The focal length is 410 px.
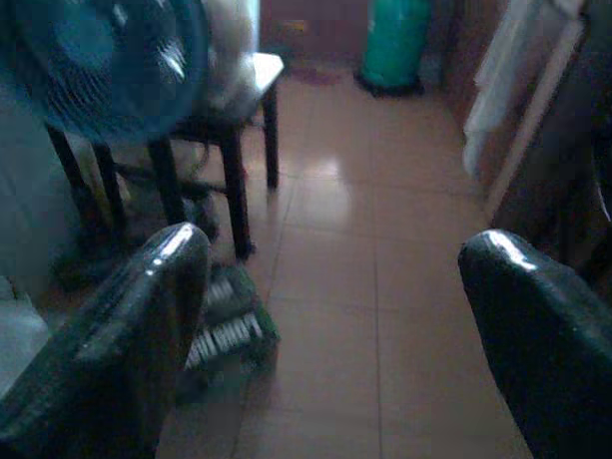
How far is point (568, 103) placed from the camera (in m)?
0.917

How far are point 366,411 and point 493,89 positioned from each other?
89.9cm

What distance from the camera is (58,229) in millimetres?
931

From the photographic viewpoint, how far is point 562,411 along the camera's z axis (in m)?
0.067

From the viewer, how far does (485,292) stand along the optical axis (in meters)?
0.087

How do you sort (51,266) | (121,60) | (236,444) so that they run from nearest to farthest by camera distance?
(121,60), (236,444), (51,266)

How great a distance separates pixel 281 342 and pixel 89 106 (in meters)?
0.600

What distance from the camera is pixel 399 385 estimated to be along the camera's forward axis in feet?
2.710

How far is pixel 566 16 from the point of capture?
2.972ft

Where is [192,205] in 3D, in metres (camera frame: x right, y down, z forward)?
(-0.281, -0.061, 0.995)

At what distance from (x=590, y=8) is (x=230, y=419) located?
1107 mm

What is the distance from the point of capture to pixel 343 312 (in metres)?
0.936

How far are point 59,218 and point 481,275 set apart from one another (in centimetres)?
104.1

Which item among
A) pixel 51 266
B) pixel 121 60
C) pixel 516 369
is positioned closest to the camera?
pixel 516 369

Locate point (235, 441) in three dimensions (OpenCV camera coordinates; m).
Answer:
(-0.131, 0.394, 0.750)

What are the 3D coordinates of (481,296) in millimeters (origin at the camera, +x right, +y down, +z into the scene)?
(39, 15, 89)

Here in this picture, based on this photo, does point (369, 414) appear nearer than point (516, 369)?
No

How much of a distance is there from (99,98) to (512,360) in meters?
0.514

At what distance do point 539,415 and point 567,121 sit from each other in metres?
1.078

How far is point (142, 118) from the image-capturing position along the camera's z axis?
0.477 m

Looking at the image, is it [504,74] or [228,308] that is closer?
[228,308]

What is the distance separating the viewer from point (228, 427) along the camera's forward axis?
0.765 m

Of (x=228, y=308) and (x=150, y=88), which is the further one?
(x=228, y=308)
